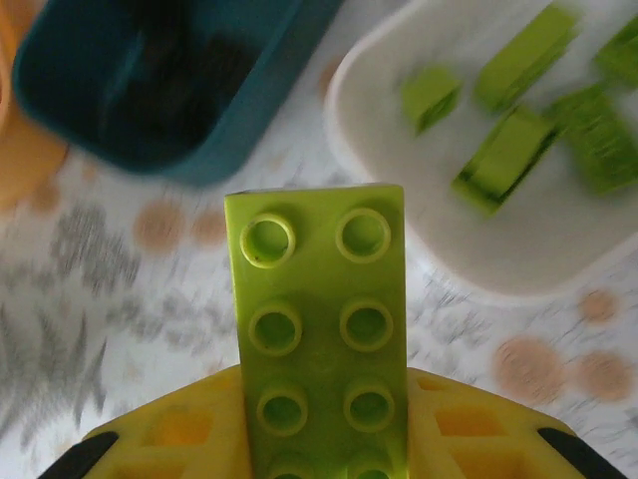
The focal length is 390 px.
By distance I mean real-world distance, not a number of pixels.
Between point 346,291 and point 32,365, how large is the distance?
0.314 meters

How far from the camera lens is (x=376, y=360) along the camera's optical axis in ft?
0.240

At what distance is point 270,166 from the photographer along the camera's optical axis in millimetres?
277

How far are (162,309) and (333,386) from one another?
23.0 cm

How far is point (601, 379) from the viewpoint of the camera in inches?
8.54

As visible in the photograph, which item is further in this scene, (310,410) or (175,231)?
(175,231)

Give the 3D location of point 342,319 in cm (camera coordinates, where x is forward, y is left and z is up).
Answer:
(7.1, -0.4, -1.5)

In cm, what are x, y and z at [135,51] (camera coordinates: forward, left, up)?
(30.8, 14.9, 15.0)

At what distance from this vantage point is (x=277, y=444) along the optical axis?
7.5 centimetres

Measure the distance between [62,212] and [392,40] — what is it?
10.73 inches

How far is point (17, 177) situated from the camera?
28.1 cm

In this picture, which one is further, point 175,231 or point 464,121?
point 175,231

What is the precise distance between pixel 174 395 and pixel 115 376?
0.235 m

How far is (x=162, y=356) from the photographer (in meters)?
0.266

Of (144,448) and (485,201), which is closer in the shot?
(144,448)

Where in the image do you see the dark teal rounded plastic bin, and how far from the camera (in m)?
(259, 110), 0.246 m

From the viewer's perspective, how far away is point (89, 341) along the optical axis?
278 millimetres

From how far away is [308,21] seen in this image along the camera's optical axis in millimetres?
243

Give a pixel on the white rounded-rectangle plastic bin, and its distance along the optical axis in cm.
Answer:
(558, 239), 23.0 cm

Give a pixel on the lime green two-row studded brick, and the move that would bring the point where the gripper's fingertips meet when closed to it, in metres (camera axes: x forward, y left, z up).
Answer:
[320, 340], offset (-0.020, 0.001, 0.017)
